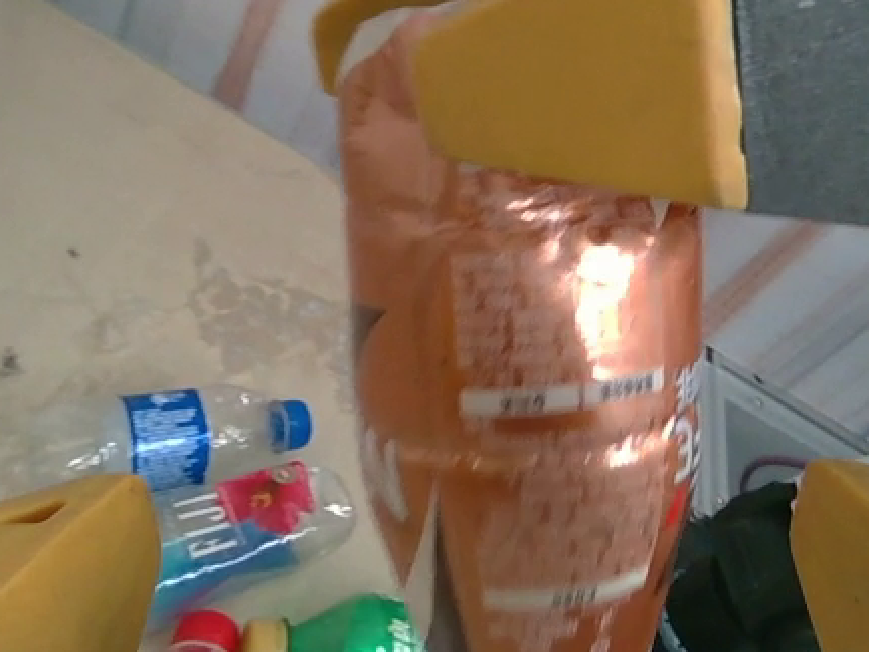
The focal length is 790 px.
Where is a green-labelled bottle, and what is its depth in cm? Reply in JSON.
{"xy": [359, 650], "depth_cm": 38.3}
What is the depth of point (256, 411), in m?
0.47
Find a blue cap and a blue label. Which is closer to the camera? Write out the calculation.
Blue cap: pixel (292, 417), depth ≈ 47.7 cm
Blue label: pixel (167, 419), depth ≈ 41.7 cm
Depths: 41.7 < 47.7
Answer: blue label
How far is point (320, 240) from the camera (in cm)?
64.5
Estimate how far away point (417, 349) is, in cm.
11.3
